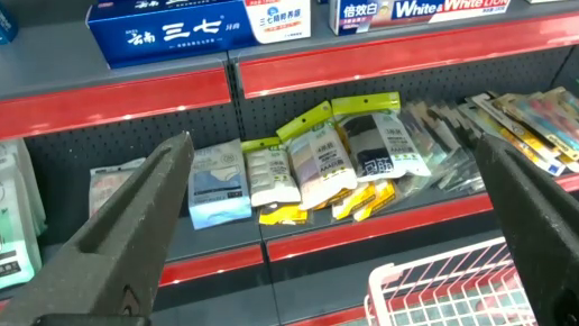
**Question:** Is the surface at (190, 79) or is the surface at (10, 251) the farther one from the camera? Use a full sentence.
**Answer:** When the surface at (190, 79) and the surface at (10, 251) are compared by camera distance, the farther is the surface at (10, 251).

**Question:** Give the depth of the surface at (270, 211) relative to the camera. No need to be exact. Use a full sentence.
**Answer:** Measured from the camera, the surface at (270, 211) is 29 inches away.

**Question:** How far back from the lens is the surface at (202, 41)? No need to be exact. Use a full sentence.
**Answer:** From where the picture was taken, the surface at (202, 41) is about 16 inches away.

